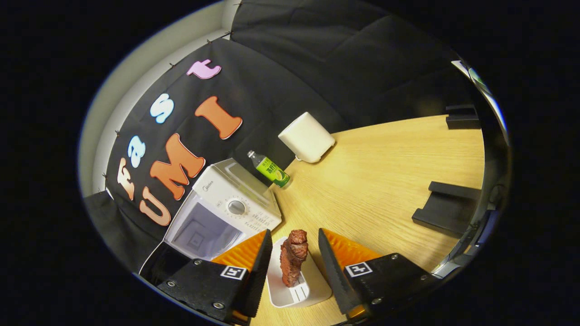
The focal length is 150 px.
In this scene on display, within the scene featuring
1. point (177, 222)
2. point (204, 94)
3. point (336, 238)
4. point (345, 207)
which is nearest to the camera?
point (336, 238)

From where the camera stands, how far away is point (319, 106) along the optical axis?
0.819 meters

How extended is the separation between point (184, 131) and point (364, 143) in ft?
2.920

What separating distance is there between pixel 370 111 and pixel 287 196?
69.7 cm

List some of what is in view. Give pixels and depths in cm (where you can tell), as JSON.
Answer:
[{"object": "microwave oven", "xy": [227, 213], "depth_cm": 30.2}, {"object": "bottle", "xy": [269, 169], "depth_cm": 51.4}, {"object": "food", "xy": [293, 262]}, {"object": "bench", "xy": [384, 172], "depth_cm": 22.5}]

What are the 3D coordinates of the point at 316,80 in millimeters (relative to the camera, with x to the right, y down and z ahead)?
(158, -595, 735)

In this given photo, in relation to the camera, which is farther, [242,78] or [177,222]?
[242,78]

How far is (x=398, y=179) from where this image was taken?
189 millimetres

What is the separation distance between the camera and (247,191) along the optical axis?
13.41 inches

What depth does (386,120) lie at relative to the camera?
2.150 ft

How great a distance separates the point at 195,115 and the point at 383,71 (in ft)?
3.386

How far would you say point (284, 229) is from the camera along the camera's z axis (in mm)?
329

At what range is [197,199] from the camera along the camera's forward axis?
0.985 feet

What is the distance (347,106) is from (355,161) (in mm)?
630

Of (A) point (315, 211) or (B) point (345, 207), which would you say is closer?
(B) point (345, 207)

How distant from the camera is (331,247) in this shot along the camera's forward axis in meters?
0.097

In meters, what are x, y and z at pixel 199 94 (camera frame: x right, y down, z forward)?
(-0.564, -0.503, 0.656)

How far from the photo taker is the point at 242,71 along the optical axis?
694 millimetres
